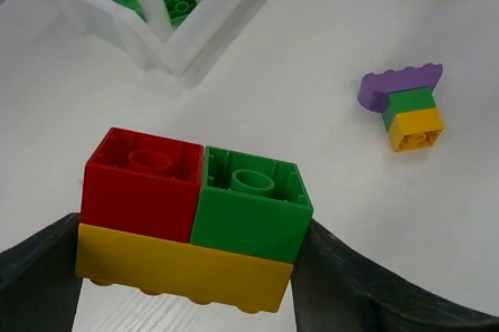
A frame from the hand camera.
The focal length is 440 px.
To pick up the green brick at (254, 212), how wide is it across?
30 mm

